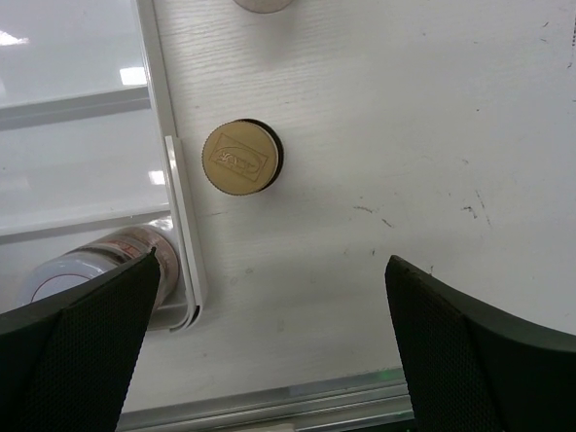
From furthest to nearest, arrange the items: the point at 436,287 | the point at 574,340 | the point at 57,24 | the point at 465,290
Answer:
the point at 465,290, the point at 57,24, the point at 436,287, the point at 574,340

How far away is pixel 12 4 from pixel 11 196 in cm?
13.1

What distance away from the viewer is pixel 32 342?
0.076 meters

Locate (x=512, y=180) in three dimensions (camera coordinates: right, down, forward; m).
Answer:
(0.179, -0.028, 0.303)

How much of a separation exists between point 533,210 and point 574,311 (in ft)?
0.333

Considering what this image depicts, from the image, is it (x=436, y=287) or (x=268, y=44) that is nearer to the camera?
(x=436, y=287)

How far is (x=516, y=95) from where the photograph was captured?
292 mm

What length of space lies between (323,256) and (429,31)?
0.611ft

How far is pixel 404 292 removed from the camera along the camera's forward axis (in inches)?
4.95

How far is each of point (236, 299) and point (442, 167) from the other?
193mm

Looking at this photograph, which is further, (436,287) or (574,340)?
(436,287)

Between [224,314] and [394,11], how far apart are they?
26.5 cm

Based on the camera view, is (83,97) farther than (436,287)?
Yes

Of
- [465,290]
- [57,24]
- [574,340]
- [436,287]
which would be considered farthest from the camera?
[465,290]

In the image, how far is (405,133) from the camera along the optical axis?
0.958ft

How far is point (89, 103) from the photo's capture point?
0.269 meters

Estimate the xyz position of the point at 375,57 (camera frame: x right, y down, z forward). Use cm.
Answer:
(6.4, -11.7, 28.2)

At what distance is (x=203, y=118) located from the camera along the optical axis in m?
0.282

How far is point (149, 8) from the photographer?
261mm

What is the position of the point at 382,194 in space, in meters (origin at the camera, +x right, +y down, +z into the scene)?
(0.074, -0.017, 0.299)

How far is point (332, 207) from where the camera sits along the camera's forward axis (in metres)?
0.299

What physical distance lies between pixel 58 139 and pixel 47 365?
0.239 metres

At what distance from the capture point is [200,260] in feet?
0.938
